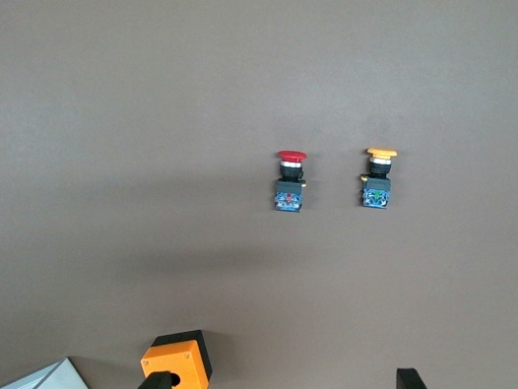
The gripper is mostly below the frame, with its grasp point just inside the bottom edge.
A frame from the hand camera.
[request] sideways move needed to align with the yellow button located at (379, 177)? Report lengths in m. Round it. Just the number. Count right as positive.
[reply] 0.11
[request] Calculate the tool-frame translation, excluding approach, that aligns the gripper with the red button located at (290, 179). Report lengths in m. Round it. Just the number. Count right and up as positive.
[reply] -0.01, 0.10
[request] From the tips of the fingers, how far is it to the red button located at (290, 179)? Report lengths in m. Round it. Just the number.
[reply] 0.36
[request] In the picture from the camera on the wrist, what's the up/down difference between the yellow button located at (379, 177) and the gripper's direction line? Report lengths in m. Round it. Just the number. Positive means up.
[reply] 0.10
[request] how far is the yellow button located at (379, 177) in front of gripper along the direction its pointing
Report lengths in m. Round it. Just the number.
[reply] 0.35
